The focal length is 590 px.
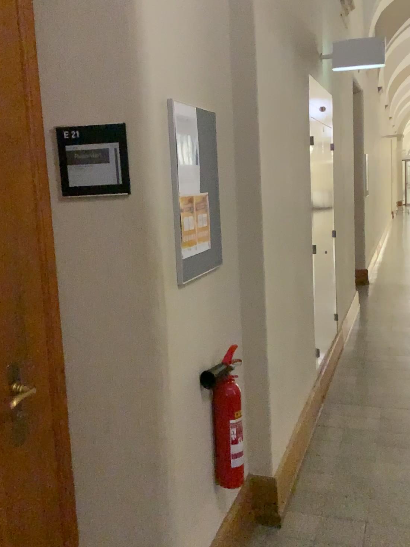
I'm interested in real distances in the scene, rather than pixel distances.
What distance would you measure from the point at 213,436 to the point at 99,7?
1525mm

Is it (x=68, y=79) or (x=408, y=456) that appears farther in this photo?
(x=408, y=456)

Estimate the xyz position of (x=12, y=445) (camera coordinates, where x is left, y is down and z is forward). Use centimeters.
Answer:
(53, 47, 162)

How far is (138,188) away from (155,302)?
351 mm

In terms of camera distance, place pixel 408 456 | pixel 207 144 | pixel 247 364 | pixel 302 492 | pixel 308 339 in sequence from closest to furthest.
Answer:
pixel 207 144, pixel 247 364, pixel 302 492, pixel 408 456, pixel 308 339

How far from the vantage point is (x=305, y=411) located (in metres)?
3.48

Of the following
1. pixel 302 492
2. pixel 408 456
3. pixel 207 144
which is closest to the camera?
pixel 207 144

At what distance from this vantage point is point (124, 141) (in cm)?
173

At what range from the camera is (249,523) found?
105 inches

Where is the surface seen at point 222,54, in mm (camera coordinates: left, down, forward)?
(-69, -887, 2372)

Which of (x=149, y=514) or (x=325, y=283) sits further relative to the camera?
(x=325, y=283)

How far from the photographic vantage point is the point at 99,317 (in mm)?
1828

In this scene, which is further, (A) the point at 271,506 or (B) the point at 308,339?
(B) the point at 308,339

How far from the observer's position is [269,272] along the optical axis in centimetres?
285

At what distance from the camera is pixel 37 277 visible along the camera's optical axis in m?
1.77

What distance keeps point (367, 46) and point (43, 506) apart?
3757 mm

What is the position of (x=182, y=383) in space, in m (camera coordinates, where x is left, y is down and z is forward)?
(0.08, 0.38, 2.06)

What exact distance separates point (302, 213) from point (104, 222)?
1.91m

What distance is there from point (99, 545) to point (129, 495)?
8.0 inches

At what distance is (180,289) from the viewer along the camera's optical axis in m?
2.04

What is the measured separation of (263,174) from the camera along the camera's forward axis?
2690 mm

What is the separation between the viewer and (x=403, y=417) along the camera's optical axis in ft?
12.3

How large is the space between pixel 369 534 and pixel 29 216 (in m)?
1.98
